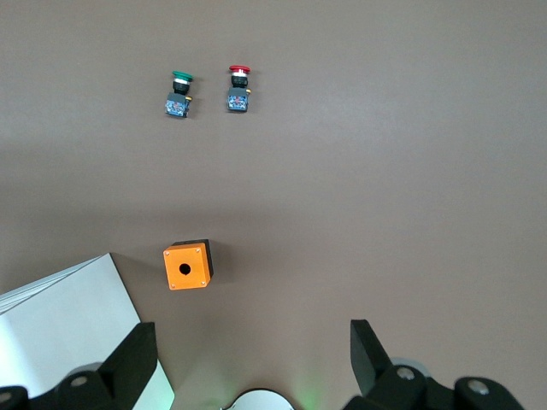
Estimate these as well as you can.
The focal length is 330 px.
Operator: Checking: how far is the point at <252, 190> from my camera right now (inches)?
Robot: The point at <252, 190> sits about 25.8 inches away.
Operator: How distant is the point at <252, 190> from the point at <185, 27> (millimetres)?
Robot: I get 327 millimetres.
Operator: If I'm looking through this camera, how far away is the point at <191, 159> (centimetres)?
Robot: Looks like 65.0 centimetres.
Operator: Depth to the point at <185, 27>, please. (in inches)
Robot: Maybe 24.0 inches.
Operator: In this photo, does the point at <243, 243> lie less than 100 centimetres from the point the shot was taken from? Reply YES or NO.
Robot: YES
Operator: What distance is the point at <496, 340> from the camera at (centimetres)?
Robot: It's 68.2 centimetres away.
